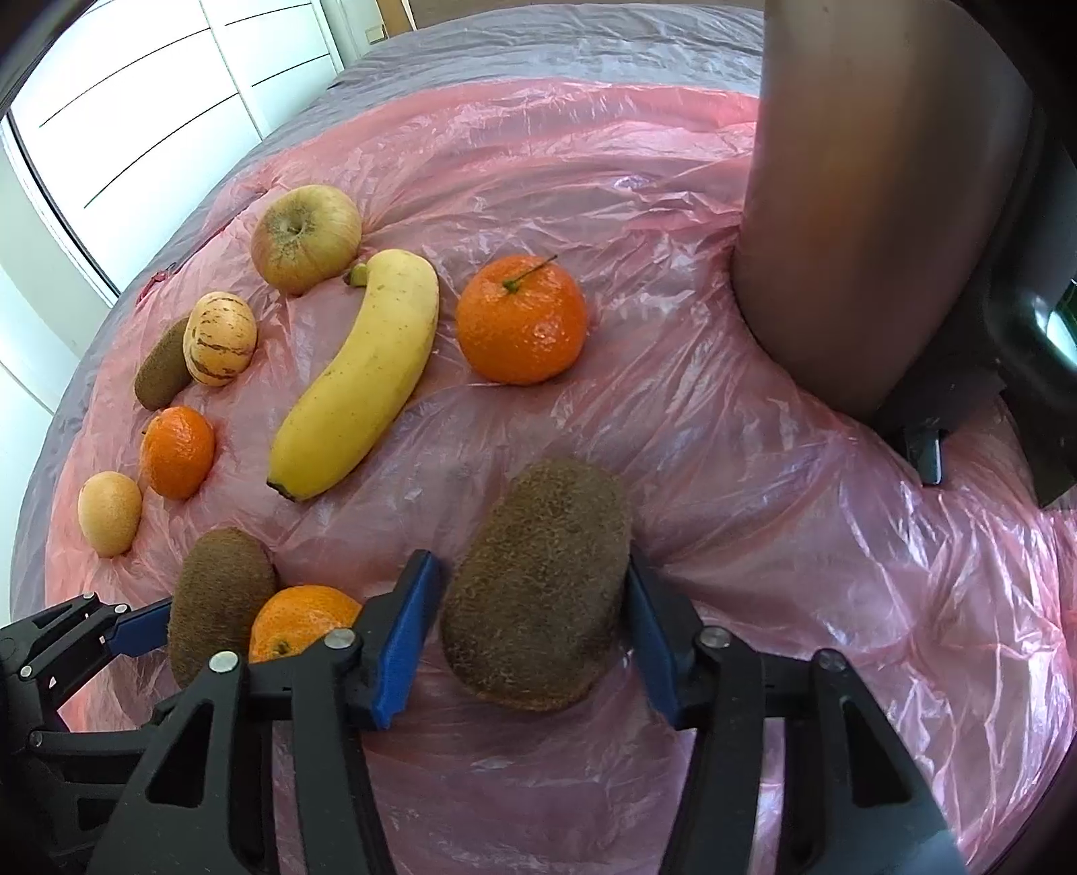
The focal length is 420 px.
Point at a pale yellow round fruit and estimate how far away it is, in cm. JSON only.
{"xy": [222, 326], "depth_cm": 16.6}
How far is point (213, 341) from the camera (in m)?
0.165
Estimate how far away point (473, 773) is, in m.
0.083
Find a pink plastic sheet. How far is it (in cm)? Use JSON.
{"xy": [798, 533], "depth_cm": 9.0}
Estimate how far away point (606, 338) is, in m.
0.141
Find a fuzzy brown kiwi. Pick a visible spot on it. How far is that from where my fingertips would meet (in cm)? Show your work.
Where the fingertips would meet: pixel (528, 566), depth ≈ 12.9 cm
Fuzzy brown kiwi: pixel (532, 600), depth ≈ 9.0 cm
Ahead = object depth − fingertip depth = 9.0 − 12.9 = -3.9 cm
Right of the fingertips ≈ 0.1 cm
Down from the fingertips ≈ -0.3 cm
Straight-line distance = √(ahead² + right² + down²) = √((-3.9)² + 0.1² + (-0.3)²) = 3.9 cm
